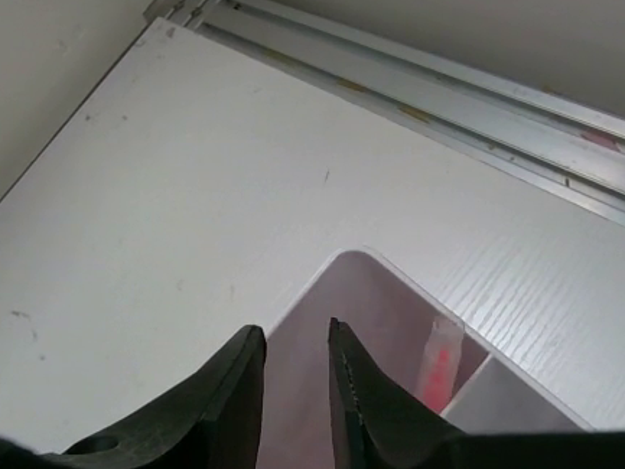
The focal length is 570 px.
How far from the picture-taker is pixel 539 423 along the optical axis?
166mm

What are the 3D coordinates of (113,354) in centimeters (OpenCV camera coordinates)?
(-12.9, 7.8, 36.6)

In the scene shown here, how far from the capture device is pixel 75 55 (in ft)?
1.663

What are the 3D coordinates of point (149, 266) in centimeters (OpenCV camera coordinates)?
(-11.0, 2.2, 38.6)

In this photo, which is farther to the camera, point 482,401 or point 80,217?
point 80,217

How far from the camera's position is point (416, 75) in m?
0.386

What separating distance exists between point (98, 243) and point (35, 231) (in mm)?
76

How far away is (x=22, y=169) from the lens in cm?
51.8

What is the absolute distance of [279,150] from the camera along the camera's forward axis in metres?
0.383

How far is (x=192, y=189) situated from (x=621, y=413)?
292mm

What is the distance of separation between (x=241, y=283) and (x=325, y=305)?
18.2 cm

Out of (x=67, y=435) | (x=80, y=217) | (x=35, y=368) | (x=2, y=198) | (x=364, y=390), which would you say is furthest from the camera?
(x=2, y=198)

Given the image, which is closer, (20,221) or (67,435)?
(67,435)

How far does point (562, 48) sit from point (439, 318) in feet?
0.726

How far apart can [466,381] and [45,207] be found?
1.329 feet

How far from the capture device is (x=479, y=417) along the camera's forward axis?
158mm

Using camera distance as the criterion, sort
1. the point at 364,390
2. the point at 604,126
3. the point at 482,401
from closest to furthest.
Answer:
the point at 364,390, the point at 482,401, the point at 604,126

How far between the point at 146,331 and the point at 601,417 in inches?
10.30

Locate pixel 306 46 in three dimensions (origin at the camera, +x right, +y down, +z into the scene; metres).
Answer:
(-0.004, -0.142, 0.441)

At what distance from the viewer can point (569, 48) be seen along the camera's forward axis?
310 mm

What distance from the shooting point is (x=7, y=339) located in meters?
0.414

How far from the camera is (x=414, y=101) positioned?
0.374m

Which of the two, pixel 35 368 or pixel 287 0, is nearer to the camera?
pixel 35 368
